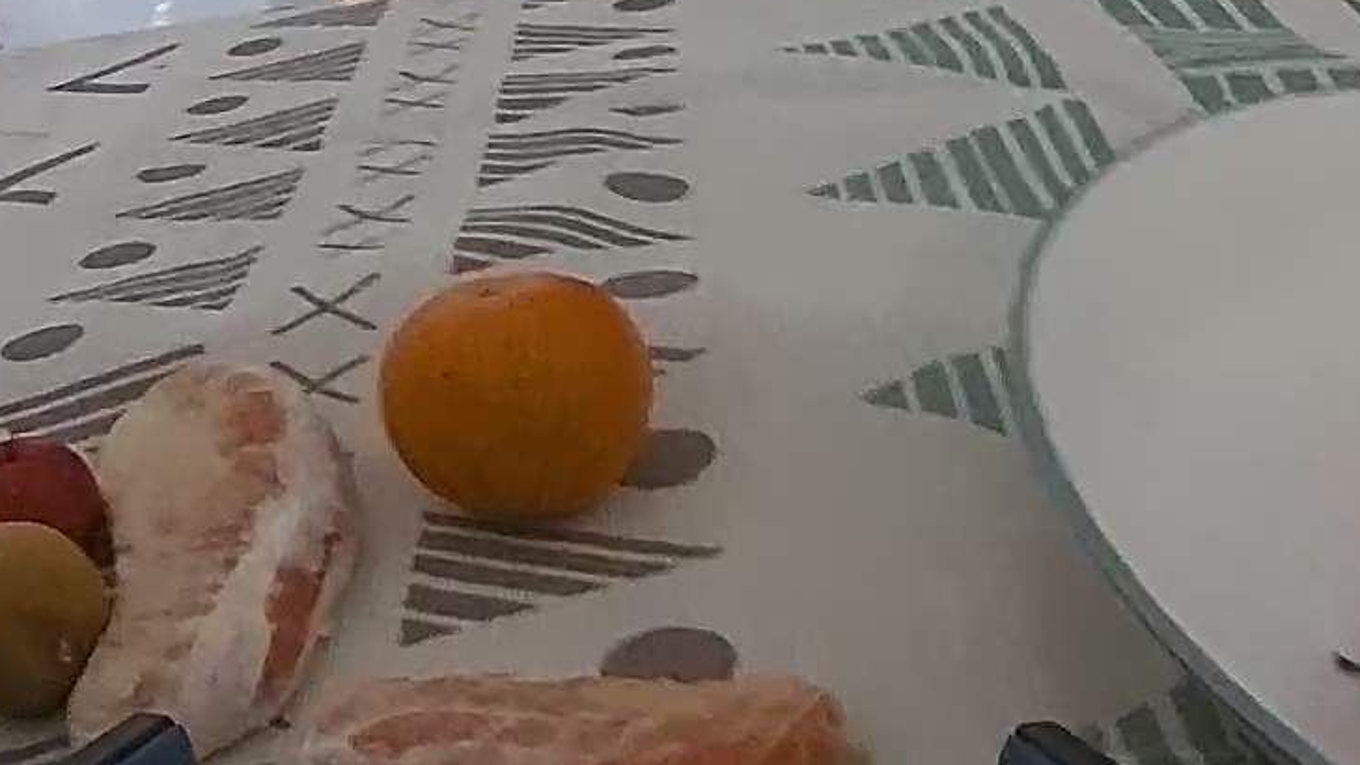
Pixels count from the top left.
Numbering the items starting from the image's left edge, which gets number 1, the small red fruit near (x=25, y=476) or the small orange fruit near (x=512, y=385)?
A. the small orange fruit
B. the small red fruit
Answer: B
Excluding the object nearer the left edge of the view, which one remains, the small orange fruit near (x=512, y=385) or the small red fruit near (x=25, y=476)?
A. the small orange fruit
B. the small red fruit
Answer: A
